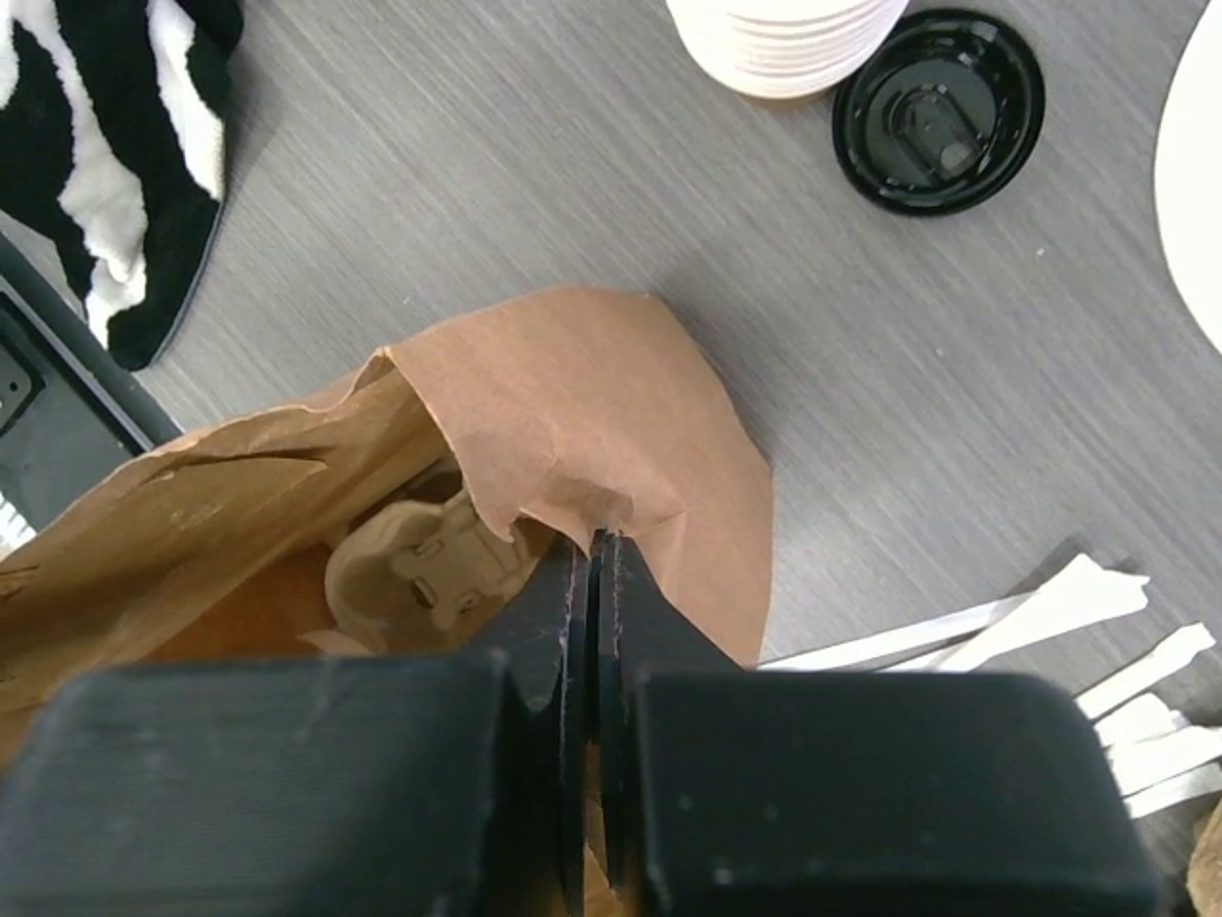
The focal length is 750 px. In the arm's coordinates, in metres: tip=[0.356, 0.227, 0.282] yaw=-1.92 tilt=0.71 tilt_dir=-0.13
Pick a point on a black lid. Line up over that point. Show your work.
Black lid: pixel (936, 123)
Where the gripper would land: (698, 401)
Gap right in the picture: about 0.109 m
Gap up in the picture: about 0.136 m
Picture right, in the arm's axes = (cos(yaw), sin(yaw)) = (cos(-1.92), sin(-1.92)) = (-0.342, -0.940)
Picture up, in the arm's axes = (-sin(yaw), cos(yaw)) = (0.940, -0.342)
Move = gap right * picture right + gap up * picture up = 0.109 * (-0.342, -0.940) + 0.136 * (0.940, -0.342) = (0.091, -0.149) m
Goal = tip + move = (0.356, 0.227) + (0.091, -0.149) = (0.447, 0.078) m
Distance to move = sqrt(0.091^2 + (-0.149)^2) = 0.175 m
Lined up before the move (within 0.02 m)? 0.175 >= 0.02, so no
